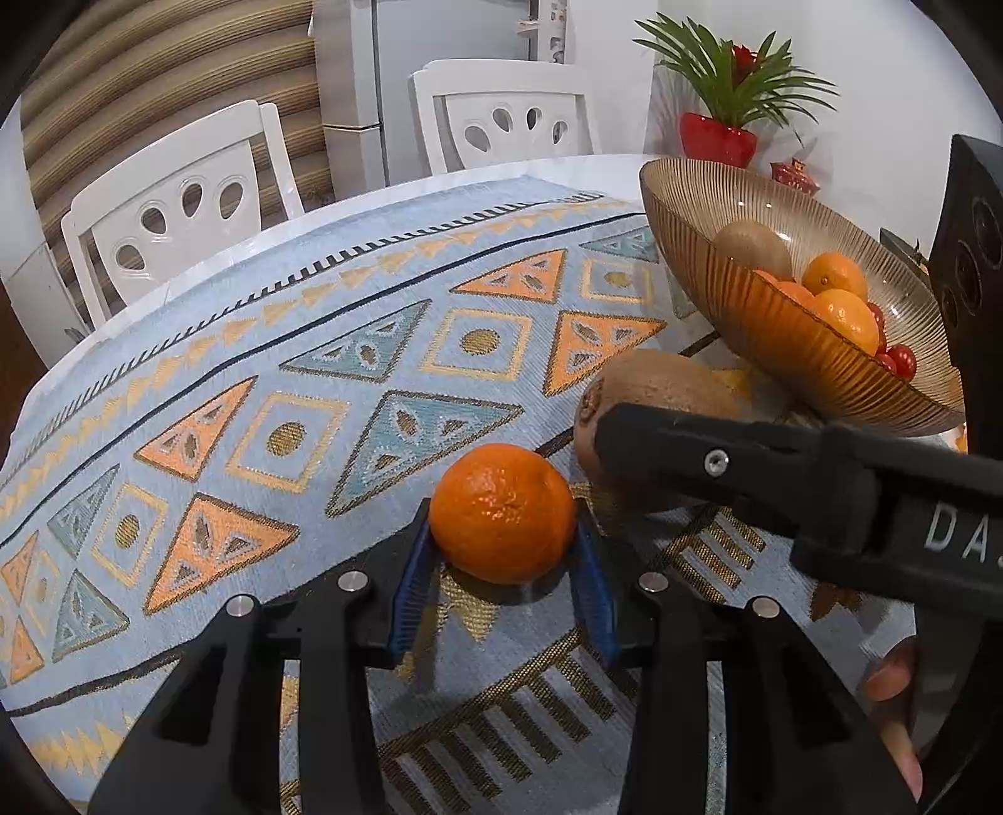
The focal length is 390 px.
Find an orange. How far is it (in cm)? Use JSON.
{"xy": [503, 508], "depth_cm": 9.7}
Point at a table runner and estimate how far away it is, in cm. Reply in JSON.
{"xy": [259, 431], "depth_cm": 14.7}
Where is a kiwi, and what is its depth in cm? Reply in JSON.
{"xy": [753, 244], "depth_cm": 18.2}
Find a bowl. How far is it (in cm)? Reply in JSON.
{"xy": [691, 199], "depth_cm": 23.1}
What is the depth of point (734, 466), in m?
0.063
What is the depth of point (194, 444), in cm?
13.9
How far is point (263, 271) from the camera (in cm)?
25.0
